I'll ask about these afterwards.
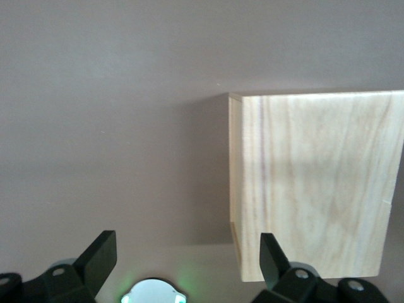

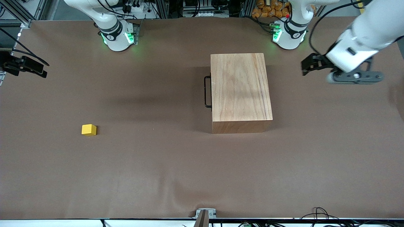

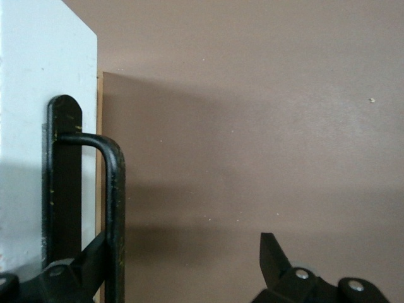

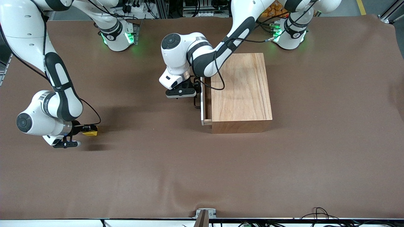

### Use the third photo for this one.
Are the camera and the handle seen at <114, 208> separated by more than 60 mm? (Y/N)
Y

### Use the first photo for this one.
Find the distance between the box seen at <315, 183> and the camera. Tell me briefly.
The estimated depth of the box seen at <315, 183> from the camera is 408 mm.

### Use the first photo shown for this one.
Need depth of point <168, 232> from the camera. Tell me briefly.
The depth of point <168, 232> is 670 mm.

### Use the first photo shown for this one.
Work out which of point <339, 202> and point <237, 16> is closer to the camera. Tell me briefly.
Of the two, point <339, 202> and point <237, 16>, the one nearest the camera is point <339, 202>.

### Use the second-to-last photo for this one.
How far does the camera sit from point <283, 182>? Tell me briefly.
From where the picture was taken, point <283, 182> is about 277 mm away.

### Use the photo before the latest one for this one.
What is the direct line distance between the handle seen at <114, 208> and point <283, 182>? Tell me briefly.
The handle seen at <114, 208> and point <283, 182> are 202 mm apart.

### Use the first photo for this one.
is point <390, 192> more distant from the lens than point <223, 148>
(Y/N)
N

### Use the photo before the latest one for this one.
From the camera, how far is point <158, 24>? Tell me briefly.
The estimated depth of point <158, 24> from the camera is 289 mm.

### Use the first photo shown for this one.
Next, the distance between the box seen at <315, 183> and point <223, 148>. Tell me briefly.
The distance of the box seen at <315, 183> from point <223, 148> is about 250 mm.

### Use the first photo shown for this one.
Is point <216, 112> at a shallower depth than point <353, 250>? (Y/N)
N

